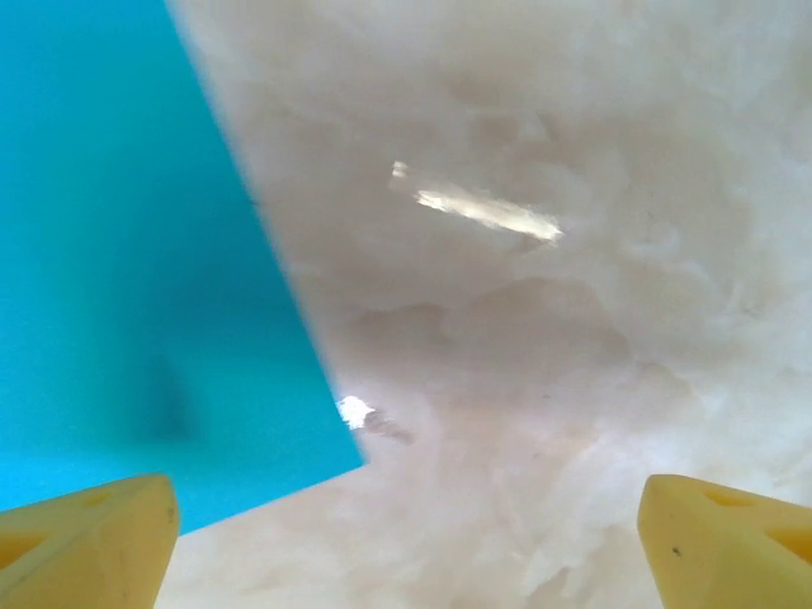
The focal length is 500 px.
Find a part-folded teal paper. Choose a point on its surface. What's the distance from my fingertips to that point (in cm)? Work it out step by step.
Where the fingertips would meet: at (409, 498), depth: about 9.3 cm
Part-folded teal paper: at (156, 349), depth: about 10.1 cm
Ahead = object depth - fingertip depth = 10.1 - 9.3 = 0.8 cm
Right of the fingertips: about -5.1 cm
Down from the fingertips: about -2.7 cm
Distance = sqrt(ahead^2 + right^2 + down^2) = sqrt(0.8^2 + (-5.1)^2 + (-2.7)^2) = 5.8 cm
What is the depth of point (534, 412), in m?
0.122
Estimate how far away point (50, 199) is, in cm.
8.9
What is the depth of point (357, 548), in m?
0.127
